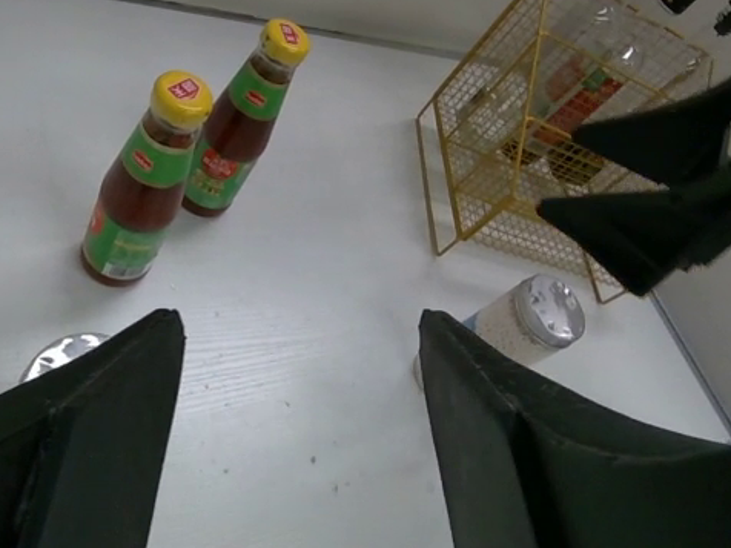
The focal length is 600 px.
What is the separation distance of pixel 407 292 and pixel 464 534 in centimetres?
49.0

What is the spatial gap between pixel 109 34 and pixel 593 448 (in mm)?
618

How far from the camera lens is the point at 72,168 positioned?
470 mm

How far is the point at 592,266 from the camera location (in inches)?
31.02

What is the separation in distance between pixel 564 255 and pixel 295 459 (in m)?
0.467

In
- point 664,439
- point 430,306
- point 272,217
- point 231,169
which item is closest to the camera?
point 664,439

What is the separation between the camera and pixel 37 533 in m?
0.071

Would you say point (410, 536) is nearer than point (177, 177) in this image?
No

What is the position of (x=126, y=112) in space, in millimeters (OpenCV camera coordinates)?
(-217, -146, 526)

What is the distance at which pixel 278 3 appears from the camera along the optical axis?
0.708 meters

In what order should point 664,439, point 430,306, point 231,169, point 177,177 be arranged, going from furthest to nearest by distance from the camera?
point 430,306, point 231,169, point 177,177, point 664,439

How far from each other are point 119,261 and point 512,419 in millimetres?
380

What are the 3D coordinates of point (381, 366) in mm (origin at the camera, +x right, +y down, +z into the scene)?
(13, 81, 537)

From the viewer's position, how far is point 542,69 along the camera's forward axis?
0.631 metres

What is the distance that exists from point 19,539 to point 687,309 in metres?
0.936

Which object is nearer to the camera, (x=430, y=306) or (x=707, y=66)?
(x=430, y=306)

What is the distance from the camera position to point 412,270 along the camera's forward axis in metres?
0.616

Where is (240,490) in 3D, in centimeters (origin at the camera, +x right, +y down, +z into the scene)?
(-8.8, 15.1, 41.9)

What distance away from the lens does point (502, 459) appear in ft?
0.281

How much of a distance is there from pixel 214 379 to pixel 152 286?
0.288 feet

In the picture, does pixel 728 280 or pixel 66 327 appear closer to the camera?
pixel 66 327

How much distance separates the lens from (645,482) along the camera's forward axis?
50mm

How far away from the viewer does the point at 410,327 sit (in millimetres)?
576
